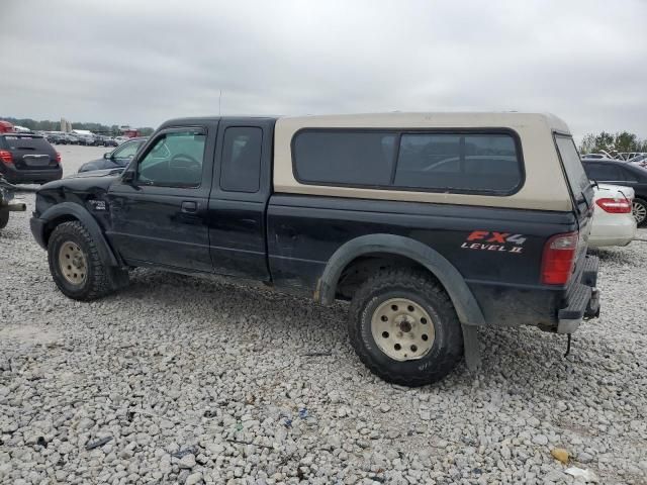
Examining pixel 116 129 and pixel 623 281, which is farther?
pixel 116 129

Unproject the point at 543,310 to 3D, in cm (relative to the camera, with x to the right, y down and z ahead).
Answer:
(141, 44, 320)

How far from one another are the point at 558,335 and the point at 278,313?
271cm

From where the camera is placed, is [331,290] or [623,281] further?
[623,281]

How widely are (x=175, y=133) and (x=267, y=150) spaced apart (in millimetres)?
1076

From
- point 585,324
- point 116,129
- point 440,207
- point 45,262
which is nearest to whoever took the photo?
point 440,207

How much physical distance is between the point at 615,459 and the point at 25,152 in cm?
1382

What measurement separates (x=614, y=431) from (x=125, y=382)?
334 cm

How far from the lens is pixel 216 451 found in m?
2.91

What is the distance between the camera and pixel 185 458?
2.84 meters

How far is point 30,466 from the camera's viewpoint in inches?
107

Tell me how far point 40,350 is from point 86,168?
30.5 feet

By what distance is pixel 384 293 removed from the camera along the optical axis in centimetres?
362

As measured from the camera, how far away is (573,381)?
12.7ft

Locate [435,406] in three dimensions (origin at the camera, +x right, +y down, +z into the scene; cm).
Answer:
(77, 114, 347)

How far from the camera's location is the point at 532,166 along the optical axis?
10.5ft

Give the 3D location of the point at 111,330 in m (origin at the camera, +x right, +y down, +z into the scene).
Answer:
(-1.91, 0.80, 4.52)

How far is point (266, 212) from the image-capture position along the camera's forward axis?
4031 millimetres

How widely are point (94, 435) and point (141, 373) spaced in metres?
0.79

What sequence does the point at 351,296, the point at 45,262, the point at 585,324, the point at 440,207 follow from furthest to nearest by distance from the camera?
the point at 45,262
the point at 585,324
the point at 351,296
the point at 440,207

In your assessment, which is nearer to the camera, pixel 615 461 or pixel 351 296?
pixel 615 461

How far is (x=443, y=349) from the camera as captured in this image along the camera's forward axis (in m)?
3.49

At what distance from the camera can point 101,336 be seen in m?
4.38
